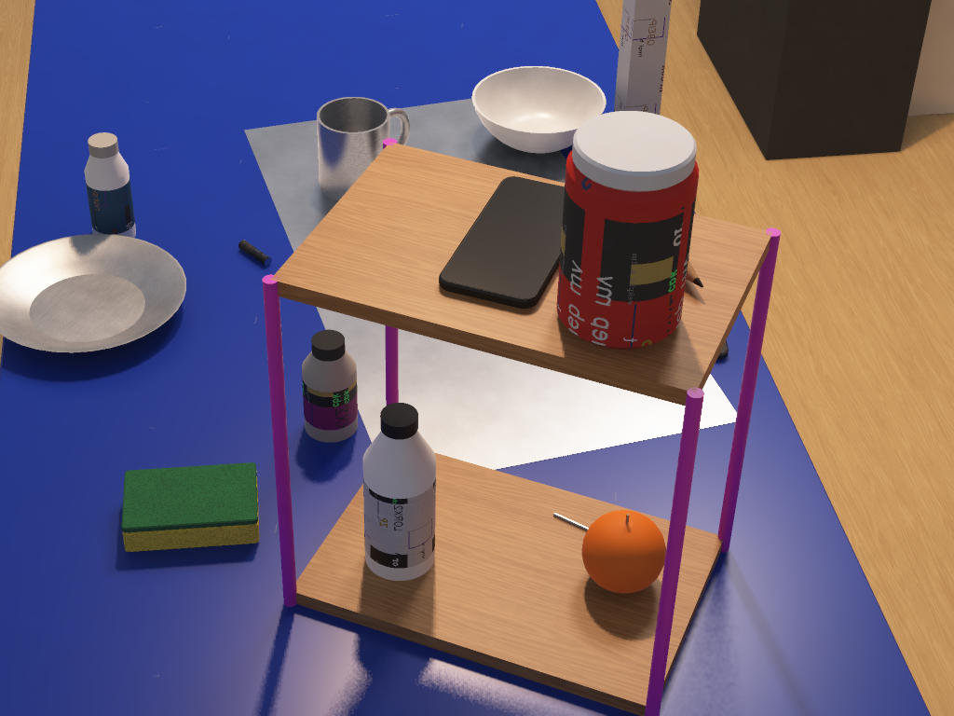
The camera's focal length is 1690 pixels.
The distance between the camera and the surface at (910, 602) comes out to 252 cm.
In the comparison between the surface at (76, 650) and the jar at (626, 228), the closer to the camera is the jar at (626, 228).
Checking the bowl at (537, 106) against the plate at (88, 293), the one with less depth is the plate.
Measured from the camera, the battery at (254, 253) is 179 cm away.
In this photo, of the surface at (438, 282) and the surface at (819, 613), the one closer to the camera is the surface at (438, 282).
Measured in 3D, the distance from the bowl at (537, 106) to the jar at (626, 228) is 98 cm.
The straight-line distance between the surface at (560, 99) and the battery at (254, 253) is 46 cm.
